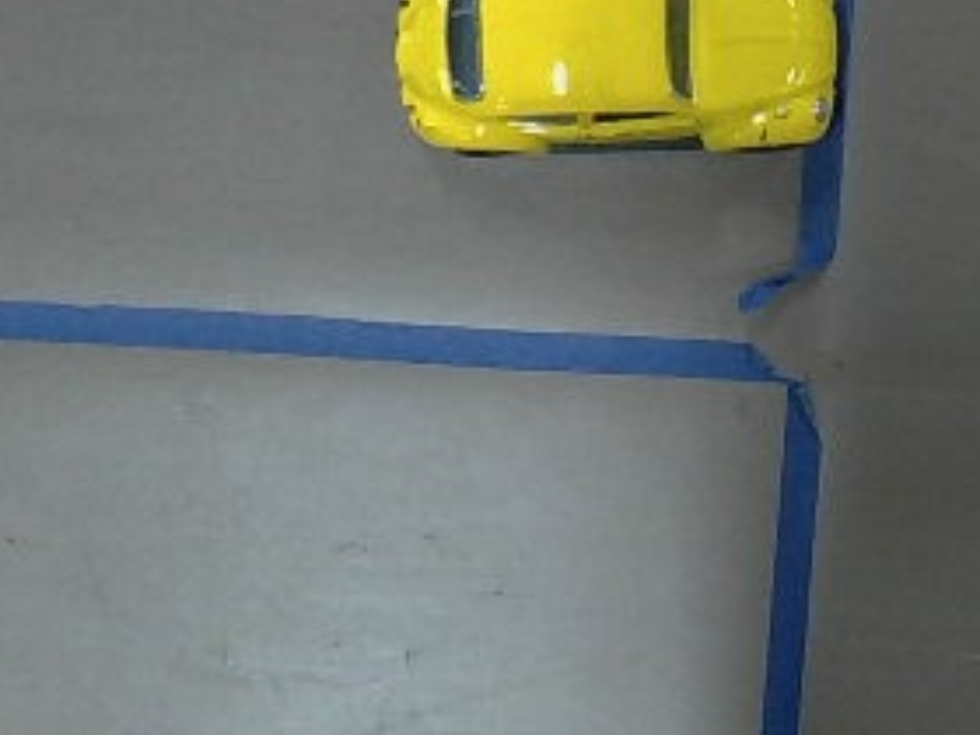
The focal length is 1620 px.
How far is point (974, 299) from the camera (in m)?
0.42
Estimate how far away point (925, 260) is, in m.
0.42
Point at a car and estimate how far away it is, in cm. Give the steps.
Position in the image: (586, 50)
Edge pixels: (396, 49), (834, 42)
Size in the image = sqrt((834 - 396)**2 + (49 - 42)**2) = 438 px
Real size ~ 10.5 cm
Distance = focal length * real size / size in the image = 1620 * 10.5 / 438 = 38.8 cm
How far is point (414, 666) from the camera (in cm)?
44.0
